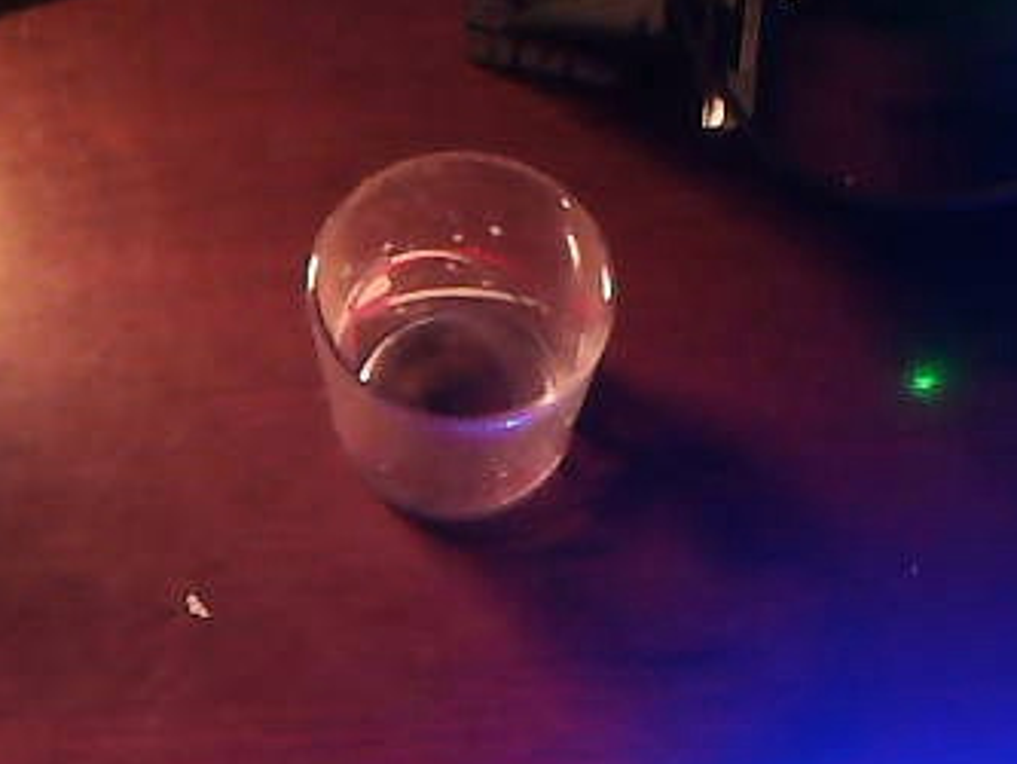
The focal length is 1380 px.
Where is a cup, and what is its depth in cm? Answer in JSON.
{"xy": [459, 276], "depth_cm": 42.9}
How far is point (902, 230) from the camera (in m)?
0.503
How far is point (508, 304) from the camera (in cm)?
43.8
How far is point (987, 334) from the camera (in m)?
0.489
